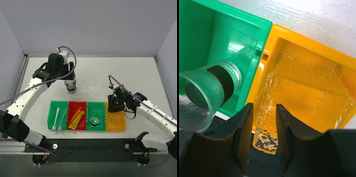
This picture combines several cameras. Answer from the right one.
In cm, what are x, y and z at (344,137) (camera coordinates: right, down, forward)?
(1.7, 1.1, 3.3)

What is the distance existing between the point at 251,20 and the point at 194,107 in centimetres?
15.0

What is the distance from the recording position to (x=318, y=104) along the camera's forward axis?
23.7 centimetres

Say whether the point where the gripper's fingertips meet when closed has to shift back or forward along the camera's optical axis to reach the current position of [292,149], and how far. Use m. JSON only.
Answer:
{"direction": "back", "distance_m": 0.093}

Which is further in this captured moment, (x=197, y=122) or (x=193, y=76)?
(x=197, y=122)

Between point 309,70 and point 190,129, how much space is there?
0.553 ft

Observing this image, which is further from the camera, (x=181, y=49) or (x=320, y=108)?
(x=320, y=108)

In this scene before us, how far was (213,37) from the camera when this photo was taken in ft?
0.806

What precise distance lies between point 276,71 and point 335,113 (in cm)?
8.6

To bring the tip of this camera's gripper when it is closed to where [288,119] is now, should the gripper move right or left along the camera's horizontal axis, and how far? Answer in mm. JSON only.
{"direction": "right", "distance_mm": 18}

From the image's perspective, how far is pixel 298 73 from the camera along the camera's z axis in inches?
6.26

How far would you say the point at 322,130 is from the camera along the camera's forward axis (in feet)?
0.628

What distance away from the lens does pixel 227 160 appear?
0.058 m

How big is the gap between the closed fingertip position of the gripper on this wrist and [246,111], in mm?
37

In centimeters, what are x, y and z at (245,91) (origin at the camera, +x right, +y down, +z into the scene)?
(-2.7, 0.3, 17.9)

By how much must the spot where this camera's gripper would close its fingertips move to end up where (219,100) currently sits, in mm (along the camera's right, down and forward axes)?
(-56, -3, 32)

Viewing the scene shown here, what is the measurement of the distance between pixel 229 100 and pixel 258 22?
5.84 inches

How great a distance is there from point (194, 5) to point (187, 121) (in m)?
0.152

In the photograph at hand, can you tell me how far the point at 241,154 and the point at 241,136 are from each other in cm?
1.1

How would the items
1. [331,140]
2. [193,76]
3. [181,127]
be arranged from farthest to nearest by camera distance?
[181,127] → [193,76] → [331,140]

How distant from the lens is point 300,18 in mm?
204

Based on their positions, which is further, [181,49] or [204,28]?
[204,28]

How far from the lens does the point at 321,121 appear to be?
8.03 inches

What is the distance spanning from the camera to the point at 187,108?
0.678 feet

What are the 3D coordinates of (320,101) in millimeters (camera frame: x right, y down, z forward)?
(85, 22, 232)

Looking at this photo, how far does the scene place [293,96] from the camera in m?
0.247

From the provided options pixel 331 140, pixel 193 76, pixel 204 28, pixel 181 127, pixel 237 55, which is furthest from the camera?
pixel 237 55
